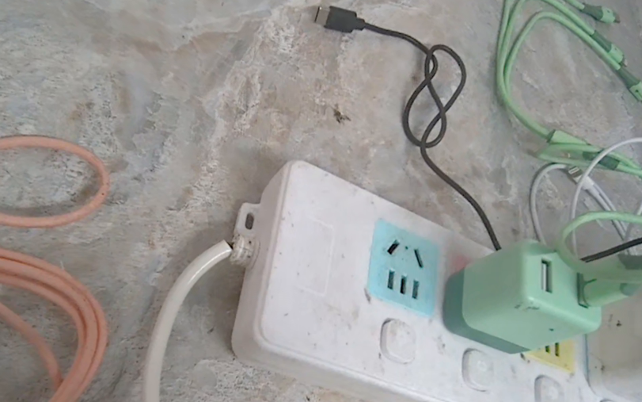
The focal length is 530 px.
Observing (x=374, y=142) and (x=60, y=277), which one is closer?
(x=60, y=277)

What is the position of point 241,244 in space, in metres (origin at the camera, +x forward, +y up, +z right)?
(0.212, -0.018, -0.033)

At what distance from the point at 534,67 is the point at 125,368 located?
1.099 feet

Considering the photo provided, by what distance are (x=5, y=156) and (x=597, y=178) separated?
359mm

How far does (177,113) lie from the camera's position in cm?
24.3

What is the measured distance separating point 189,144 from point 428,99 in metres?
0.15

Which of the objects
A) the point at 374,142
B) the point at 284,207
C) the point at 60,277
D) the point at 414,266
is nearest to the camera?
the point at 60,277

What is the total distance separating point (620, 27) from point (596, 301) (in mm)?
361

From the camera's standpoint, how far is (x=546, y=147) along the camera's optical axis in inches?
14.27

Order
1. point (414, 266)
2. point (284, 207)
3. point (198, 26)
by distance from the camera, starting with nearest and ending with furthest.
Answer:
point (284, 207) < point (414, 266) < point (198, 26)

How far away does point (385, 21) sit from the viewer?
0.34m

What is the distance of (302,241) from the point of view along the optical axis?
211 mm

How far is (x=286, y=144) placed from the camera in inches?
10.44

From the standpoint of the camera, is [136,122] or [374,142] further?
[374,142]

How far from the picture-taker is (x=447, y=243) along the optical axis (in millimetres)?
248

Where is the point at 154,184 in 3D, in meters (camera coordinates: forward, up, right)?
(0.224, 0.005, -0.071)

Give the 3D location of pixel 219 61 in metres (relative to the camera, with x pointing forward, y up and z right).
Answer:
(0.265, 0.060, -0.050)

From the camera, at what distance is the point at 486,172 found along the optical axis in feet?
1.08

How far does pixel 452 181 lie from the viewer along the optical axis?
0.29 metres

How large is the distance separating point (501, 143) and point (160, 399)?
0.25m

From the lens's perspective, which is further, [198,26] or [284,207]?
[198,26]

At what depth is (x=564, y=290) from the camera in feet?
0.66

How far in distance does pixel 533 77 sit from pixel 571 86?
0.130 ft
